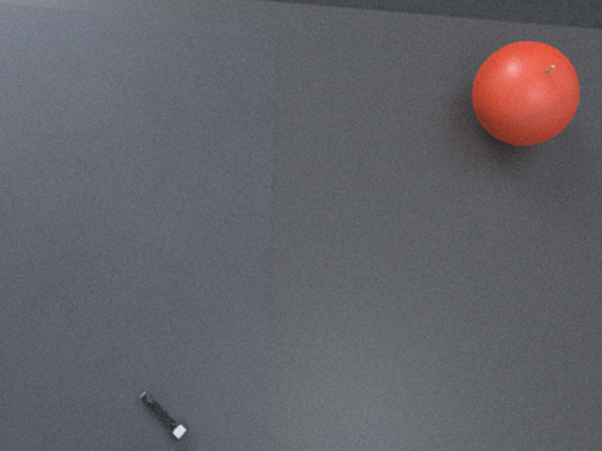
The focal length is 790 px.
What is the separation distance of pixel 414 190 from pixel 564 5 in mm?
1155

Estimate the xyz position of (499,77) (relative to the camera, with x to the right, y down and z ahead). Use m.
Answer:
(0.143, -0.107, 0.570)

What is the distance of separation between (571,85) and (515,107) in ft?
0.148

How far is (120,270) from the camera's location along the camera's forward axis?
55.0cm

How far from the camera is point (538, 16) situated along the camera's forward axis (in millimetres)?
1569

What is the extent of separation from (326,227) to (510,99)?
0.160m

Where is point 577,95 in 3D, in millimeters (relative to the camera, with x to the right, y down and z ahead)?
(201, -95, 577)

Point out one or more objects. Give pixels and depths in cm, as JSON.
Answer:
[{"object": "bolt", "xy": [165, 417], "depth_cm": 52.0}]

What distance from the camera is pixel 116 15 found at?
0.600 meters

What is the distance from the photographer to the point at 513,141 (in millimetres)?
591

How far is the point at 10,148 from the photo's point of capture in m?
0.560

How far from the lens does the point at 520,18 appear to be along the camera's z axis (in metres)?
1.562

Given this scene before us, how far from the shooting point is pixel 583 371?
0.585m

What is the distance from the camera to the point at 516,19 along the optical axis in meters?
1.560

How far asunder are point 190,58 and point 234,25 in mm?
45
